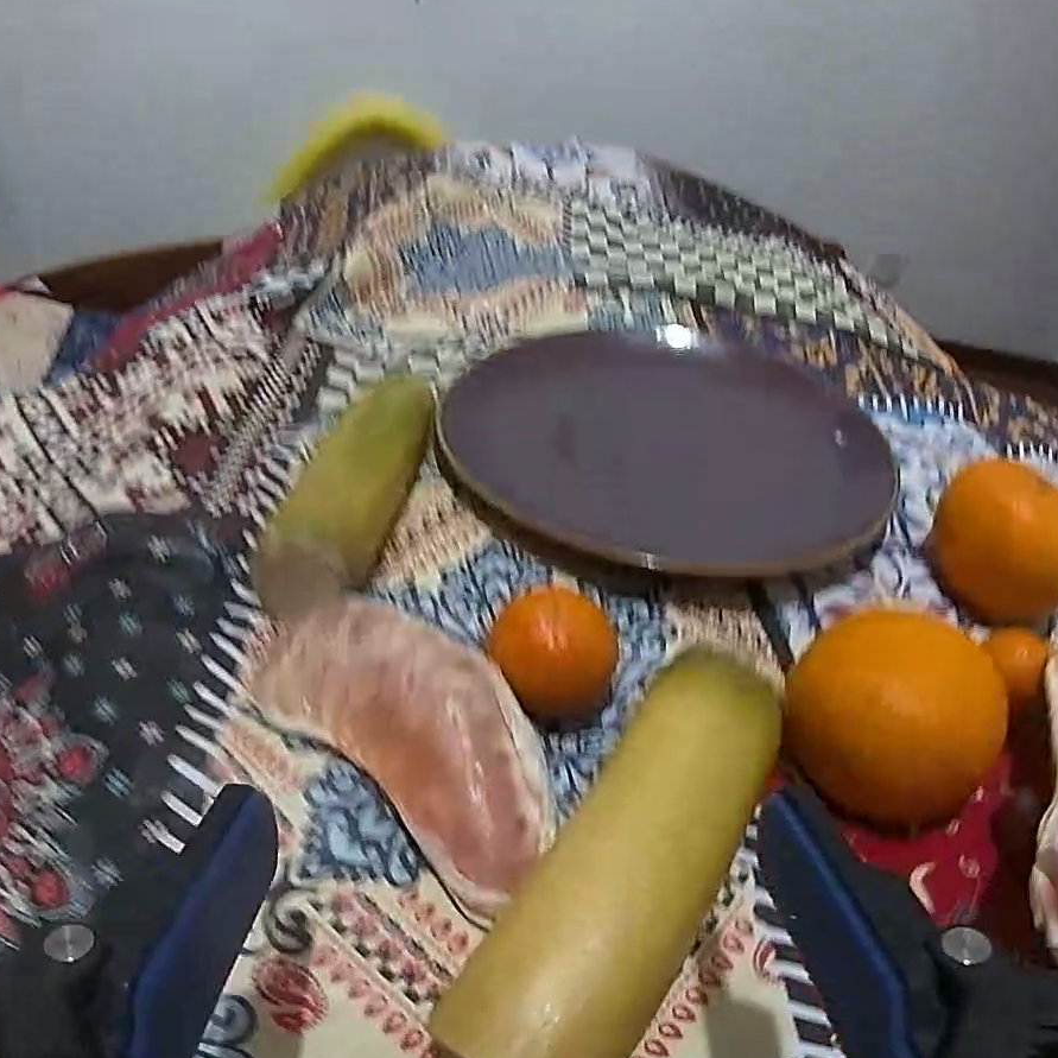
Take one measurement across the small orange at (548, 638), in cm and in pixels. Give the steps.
Physical span: about 3.8 cm
Edges: (520, 595), (597, 710)
Apparent span = sqrt((597 - 520)^2 + (710 - 595)^2) = 138 px
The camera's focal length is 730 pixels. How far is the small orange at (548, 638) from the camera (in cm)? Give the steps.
Depth = focal length * physical span / apparent span = 730 * 3.8 / 138 = 20.1 cm
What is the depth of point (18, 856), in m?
0.141
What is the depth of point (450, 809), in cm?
16.1
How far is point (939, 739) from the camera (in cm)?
15.5
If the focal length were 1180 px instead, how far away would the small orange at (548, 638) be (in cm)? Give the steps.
Depth = focal length * physical span / apparent span = 1180 * 3.8 / 138 = 32.5 cm
